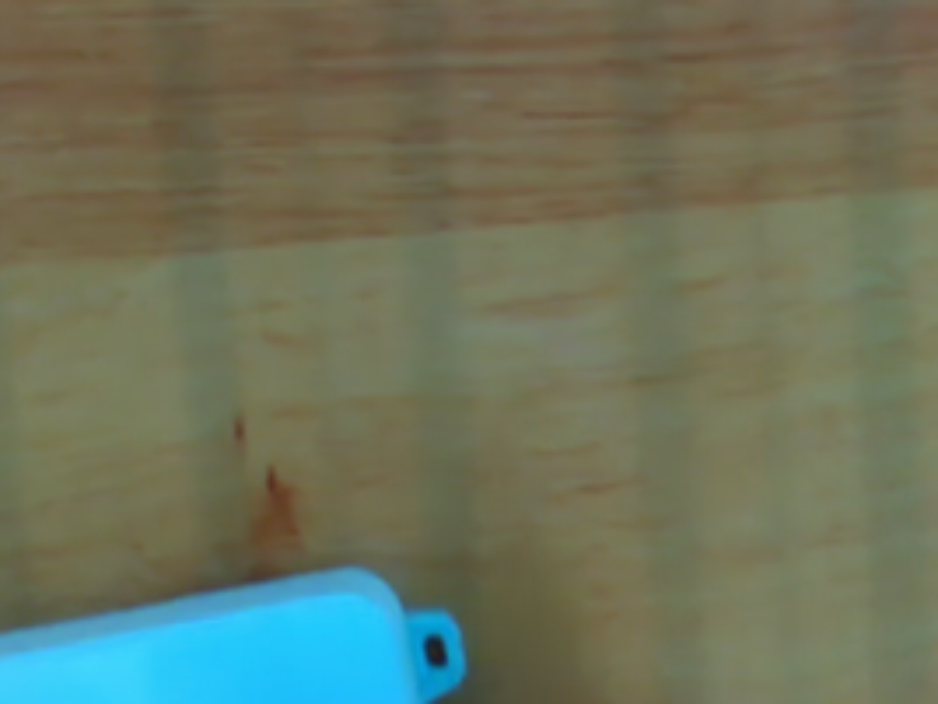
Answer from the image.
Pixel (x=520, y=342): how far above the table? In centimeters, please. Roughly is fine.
0
